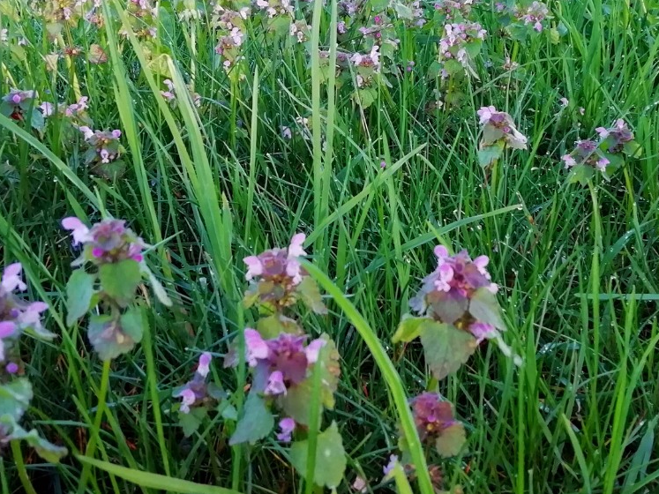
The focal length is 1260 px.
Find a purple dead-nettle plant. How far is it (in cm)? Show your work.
Location: (279, 369)
Edges: (272, 249), (302, 475)
Apparent size = sqrt((302 - 272)^2 + (475 - 249)^2) = 228 px
Actual size: about 7.1 cm
Distance = focal length * actual size / apparent size = 1260 * 7.1 / 228 = 39.2 cm
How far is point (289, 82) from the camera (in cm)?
78.3
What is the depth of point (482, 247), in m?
0.592
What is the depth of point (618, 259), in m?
0.604
